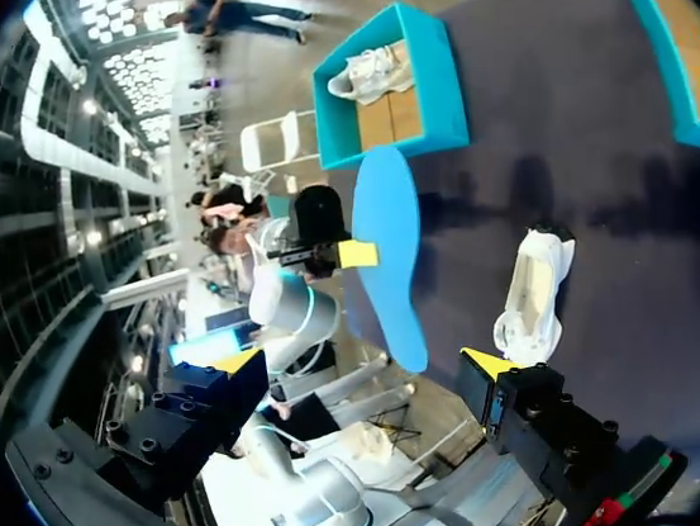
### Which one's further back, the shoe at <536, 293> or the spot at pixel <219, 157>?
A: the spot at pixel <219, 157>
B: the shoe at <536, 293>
A: the spot at pixel <219, 157>

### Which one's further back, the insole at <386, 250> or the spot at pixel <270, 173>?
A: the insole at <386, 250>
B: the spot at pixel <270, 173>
B: the spot at pixel <270, 173>

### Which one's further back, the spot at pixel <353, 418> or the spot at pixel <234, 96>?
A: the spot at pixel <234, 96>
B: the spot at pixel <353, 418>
A: the spot at pixel <234, 96>

